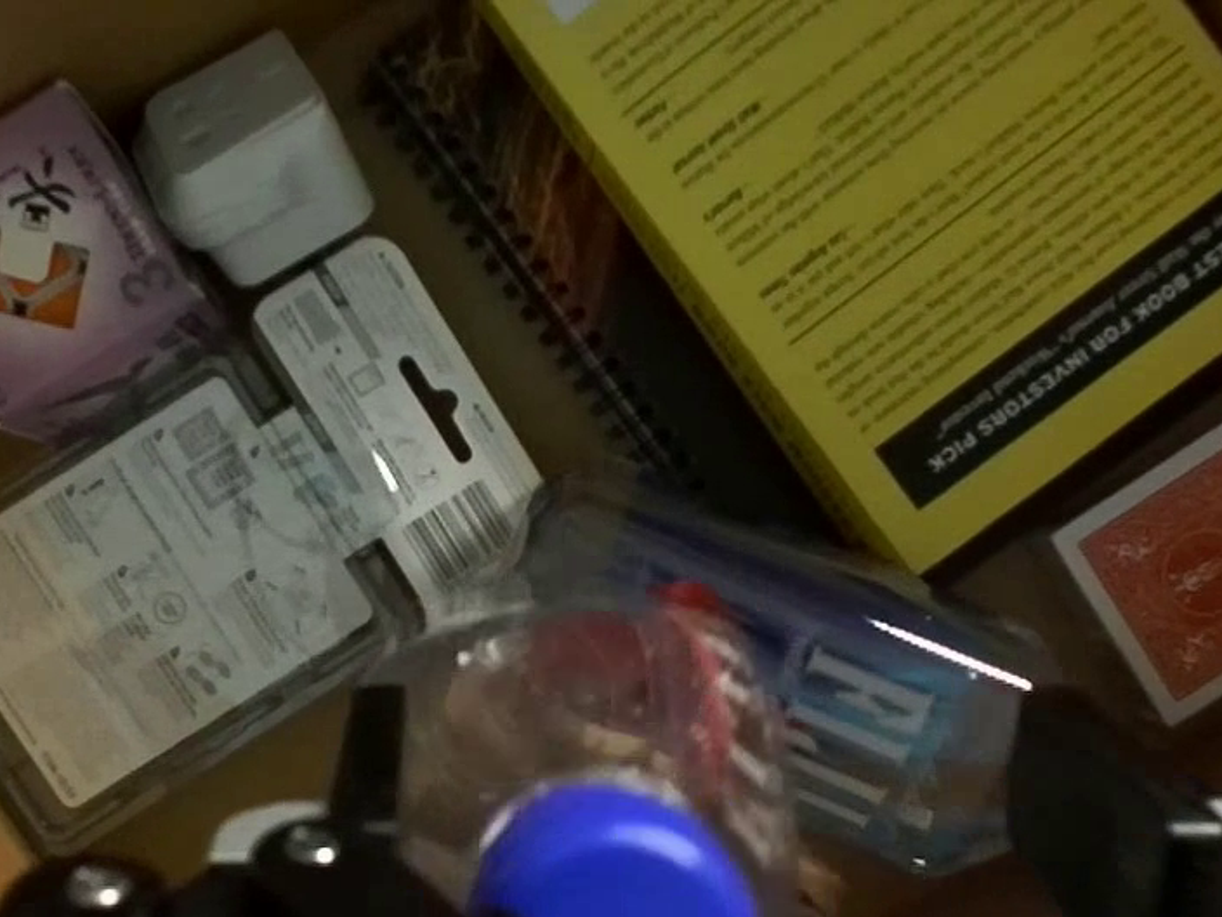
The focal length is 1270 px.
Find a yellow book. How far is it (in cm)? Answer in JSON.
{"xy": [915, 224], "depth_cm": 32.9}
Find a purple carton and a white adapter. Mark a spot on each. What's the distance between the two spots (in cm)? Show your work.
Purple carton: pixel (35, 261), depth ≈ 31.0 cm
White adapter: pixel (256, 157), depth ≈ 31.3 cm
Offset in the image plane ≈ 5.9 cm
Depth offset = 31.3 − 31.0 = 0.3 cm
Distance = √(offset in the image plane² + depth offset²) = √(5.9² + 0.3²) = 5.9 cm
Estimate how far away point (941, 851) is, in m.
0.308
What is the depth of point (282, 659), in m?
0.358
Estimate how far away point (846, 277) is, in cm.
33.1
